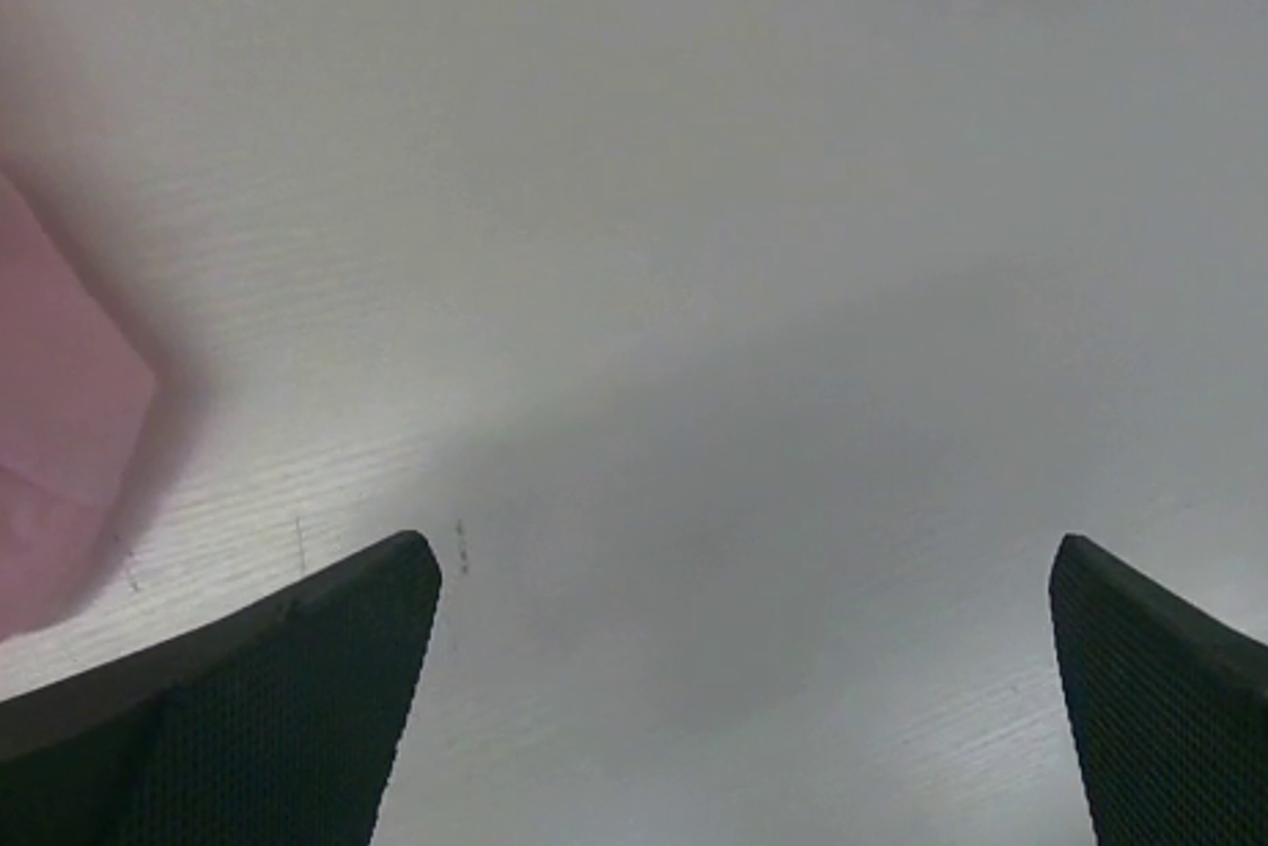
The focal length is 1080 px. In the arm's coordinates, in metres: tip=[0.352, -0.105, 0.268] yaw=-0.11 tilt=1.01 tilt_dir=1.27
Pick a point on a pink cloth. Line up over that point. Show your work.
Pink cloth: at (26, 391)
Where the gripper would land: (563, 542)
Error right in the picture ≈ -0.149 m
Error up in the picture ≈ 0.039 m
Picture right, in the arm's axes = (cos(yaw), sin(yaw)) = (cos(-0.11), sin(-0.11)) = (0.994, -0.110)
Picture up, in the arm's axes = (-sin(yaw), cos(yaw)) = (0.110, 0.994)
Move = error right × picture right + error up × picture up = -0.149 × (0.994, -0.110) + 0.039 × (0.110, 0.994) = (-0.144, 0.055) m
Goal = tip + move = (0.352, -0.105) + (-0.144, 0.055) = (0.208, -0.050) m
Distance to move = √((-0.144)² + 0.055²) = 0.154 m
Lined up to begin with (within 0.02 m)? 0.154 ≥ 0.02, so no
